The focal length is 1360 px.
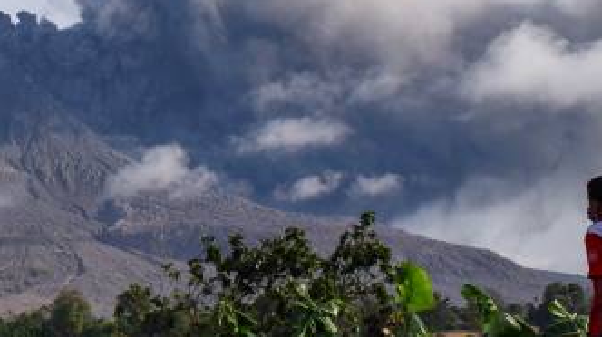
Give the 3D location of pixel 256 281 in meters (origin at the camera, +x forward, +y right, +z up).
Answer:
(22.52, -0.74, -1.86)

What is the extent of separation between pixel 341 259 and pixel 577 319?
37.5ft

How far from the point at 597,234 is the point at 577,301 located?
118 feet

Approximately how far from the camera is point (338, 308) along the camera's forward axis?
1500 centimetres

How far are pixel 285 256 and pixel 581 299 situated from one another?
25028mm

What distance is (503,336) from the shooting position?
33.1 feet

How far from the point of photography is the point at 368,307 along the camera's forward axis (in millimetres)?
19445

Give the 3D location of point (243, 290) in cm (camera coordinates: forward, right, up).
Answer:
(2270, -95, -203)

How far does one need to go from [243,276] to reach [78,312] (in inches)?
1998

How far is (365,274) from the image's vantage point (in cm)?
2184

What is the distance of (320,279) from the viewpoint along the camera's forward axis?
822 inches

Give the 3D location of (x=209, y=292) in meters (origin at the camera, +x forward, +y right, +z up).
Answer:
(23.02, -1.55, -2.09)

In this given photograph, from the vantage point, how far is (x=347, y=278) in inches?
844

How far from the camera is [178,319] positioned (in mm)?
27330

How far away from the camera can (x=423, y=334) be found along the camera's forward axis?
12170 mm

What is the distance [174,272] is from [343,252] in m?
2.69

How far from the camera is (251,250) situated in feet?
74.1
